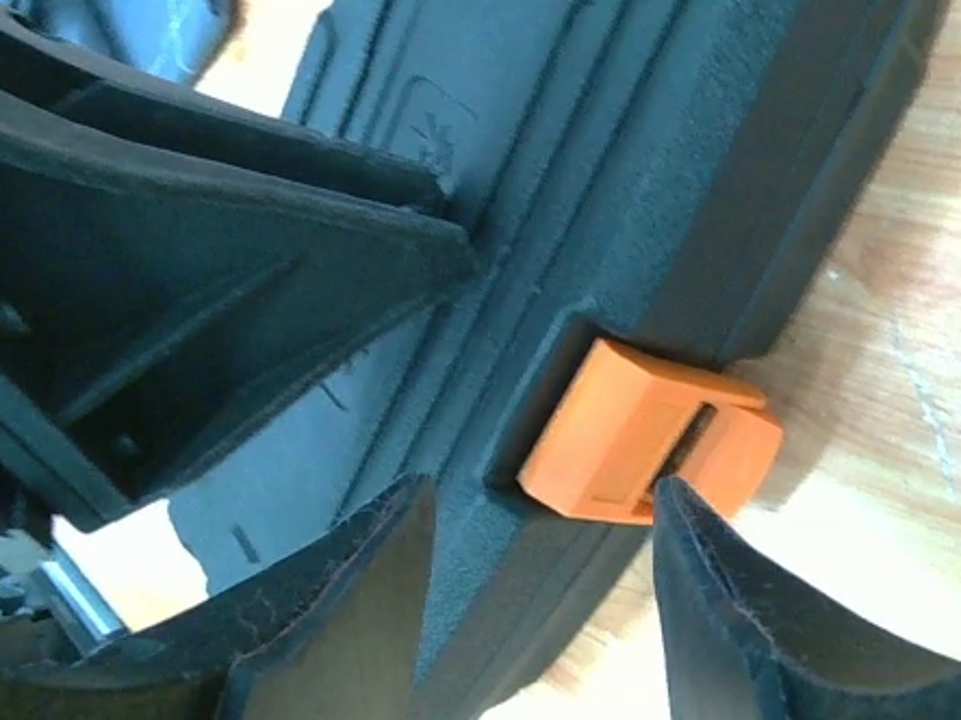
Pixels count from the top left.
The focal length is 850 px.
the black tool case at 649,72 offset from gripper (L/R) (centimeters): 2 right
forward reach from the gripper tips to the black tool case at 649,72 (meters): 0.06
